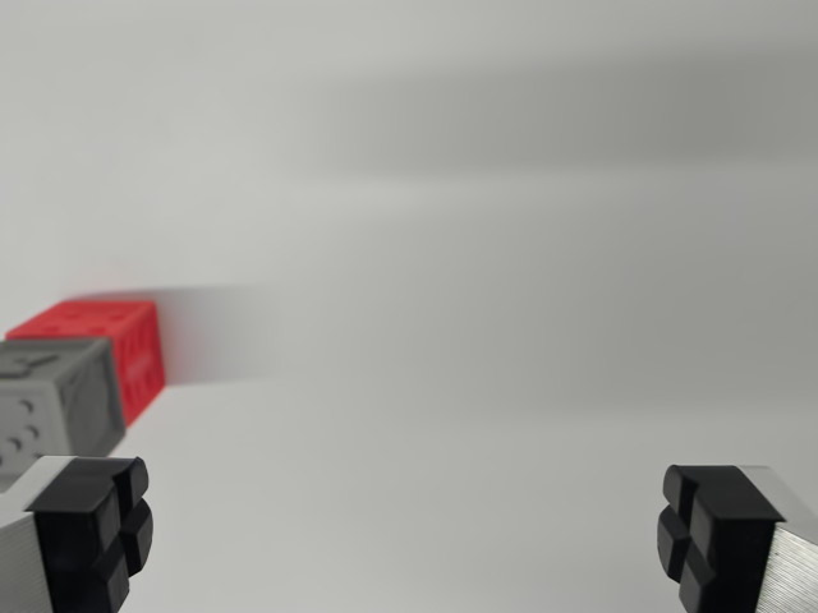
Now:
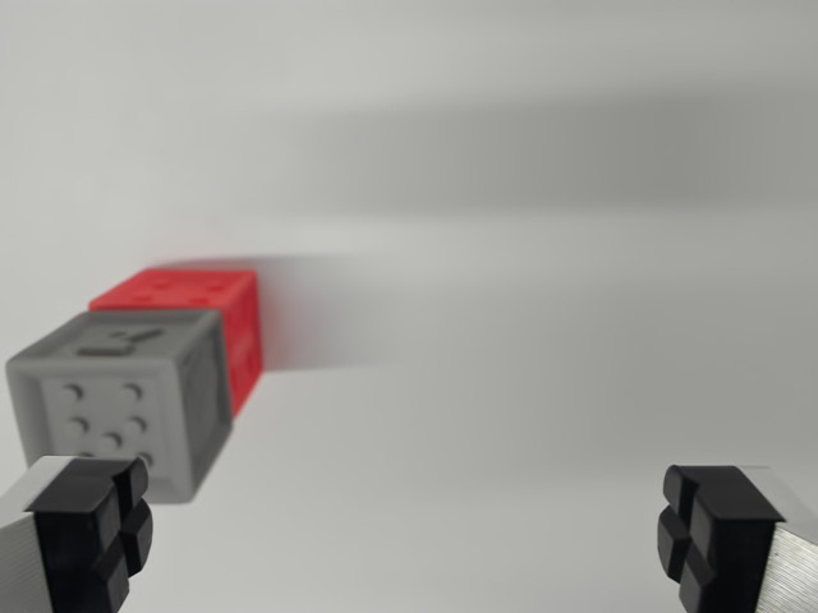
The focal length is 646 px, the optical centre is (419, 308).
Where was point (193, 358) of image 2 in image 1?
[79, 379]
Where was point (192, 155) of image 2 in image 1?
[96, 206]
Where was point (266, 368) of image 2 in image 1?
[168, 382]
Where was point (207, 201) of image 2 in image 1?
[111, 244]
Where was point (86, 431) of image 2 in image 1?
out of view
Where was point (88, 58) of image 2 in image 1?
[8, 129]
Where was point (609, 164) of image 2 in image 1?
[444, 209]
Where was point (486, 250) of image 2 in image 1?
[348, 281]
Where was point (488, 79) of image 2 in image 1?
[339, 142]
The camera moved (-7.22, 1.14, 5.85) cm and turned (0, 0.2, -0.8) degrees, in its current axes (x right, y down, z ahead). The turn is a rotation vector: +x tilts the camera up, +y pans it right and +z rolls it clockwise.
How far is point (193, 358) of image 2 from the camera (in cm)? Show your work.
Same point in image 1: (79, 379)
Lens distortion: small
With the camera's turn undone = (79, 379) rotated by (0, -0.2, 0.8) degrees = (75, 374)
Parallax in x = 75 - 193 = -118 px
Pixels from centre = 75 - 419 = -344 px
Depth = (focal length · move right - pixels from centre · move ahead) / parallax = (646 · (-7.22) - (-344) · 5.85) / (-118) = (-4664.12 - (-2012.4)) / (-118) = -2651.72 / (-118) = 22.5 cm
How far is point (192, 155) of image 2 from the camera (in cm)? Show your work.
Same point in image 1: (96, 206)
Lens distortion: small
With the camera's turn undone = (96, 206) rotated by (0, -0.2, 0.8) degrees = (95, 201)
Parallax in x = 95 - 192 = -97 px
Pixels from centre = 95 - 419 = -324 px
Depth = (focal length · move right - pixels from centre · move ahead) / parallax = (646 · (-7.22) - (-324) · 5.85) / (-97) = (-4664.12 - (-1895.4)) / (-97) = -2768.72 / (-97) = 28.5 cm
